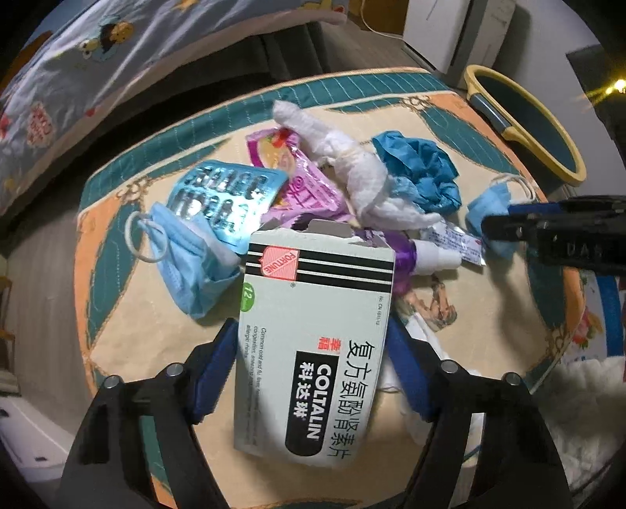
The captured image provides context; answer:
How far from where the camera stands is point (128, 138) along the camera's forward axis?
54.2cm

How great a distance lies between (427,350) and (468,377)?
0.021 m

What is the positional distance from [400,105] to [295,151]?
0.499 feet

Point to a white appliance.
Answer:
[457,31]

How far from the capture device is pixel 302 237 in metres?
0.111

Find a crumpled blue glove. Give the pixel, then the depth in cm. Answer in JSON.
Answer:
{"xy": [418, 168], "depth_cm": 14.8}

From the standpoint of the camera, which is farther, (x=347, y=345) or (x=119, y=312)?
(x=119, y=312)

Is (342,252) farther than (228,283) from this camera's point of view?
No

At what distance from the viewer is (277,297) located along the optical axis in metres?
0.108

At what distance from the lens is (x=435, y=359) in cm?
7.8

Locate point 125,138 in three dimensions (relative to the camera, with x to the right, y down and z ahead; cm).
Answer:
(-63.0, -40.2, 54.3)

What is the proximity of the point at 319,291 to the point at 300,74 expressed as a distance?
0.502 meters

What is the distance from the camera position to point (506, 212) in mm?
131

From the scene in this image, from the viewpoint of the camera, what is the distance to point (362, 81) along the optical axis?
0.231 metres

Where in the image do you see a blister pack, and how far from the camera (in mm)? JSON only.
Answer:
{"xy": [227, 195], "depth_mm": 163}

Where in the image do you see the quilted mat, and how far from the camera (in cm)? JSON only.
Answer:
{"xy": [488, 313], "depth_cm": 14.2}

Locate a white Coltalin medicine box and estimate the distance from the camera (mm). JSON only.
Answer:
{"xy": [313, 345], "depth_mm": 106}

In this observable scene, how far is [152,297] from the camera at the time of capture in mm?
149

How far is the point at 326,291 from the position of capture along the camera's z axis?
0.354ft

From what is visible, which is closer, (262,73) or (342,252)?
(342,252)

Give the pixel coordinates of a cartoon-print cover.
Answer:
[98,58]

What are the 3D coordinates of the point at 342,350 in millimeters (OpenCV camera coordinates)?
(13, 42, 105)

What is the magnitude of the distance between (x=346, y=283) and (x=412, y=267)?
0.053 metres
